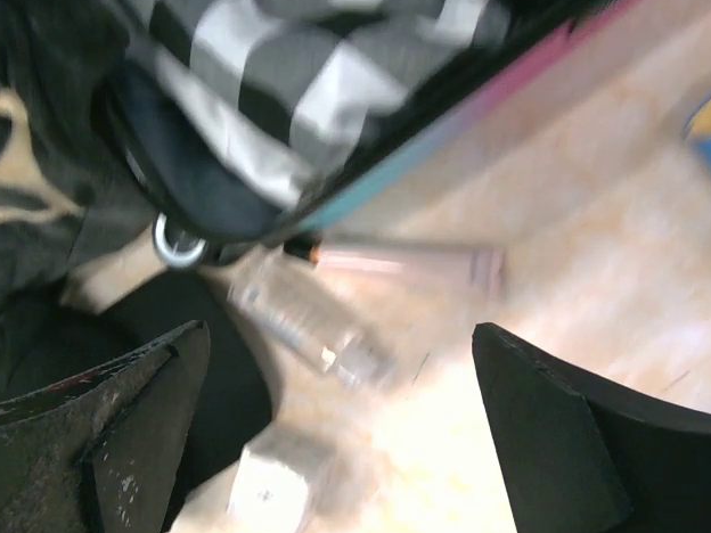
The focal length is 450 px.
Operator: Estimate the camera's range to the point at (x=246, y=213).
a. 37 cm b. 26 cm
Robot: b. 26 cm
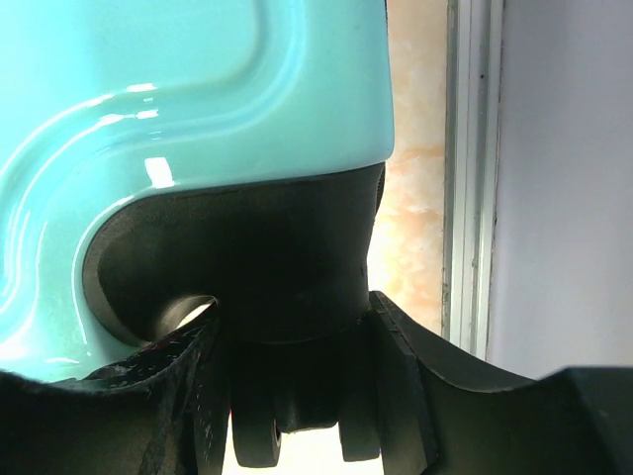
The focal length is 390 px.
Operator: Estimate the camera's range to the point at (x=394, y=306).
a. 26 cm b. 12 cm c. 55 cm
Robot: b. 12 cm
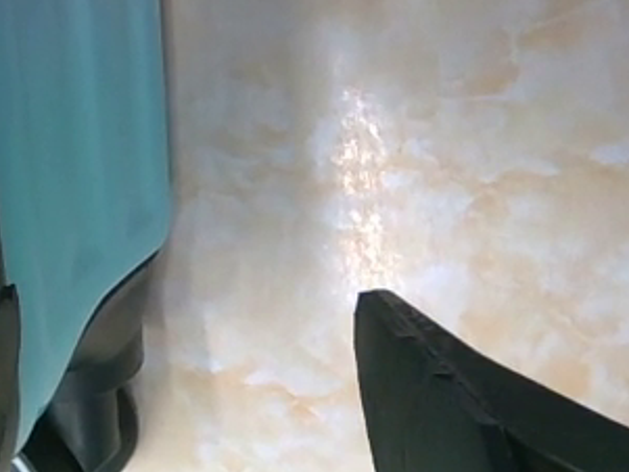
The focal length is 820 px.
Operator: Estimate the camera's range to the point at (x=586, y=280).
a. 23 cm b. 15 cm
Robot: a. 23 cm
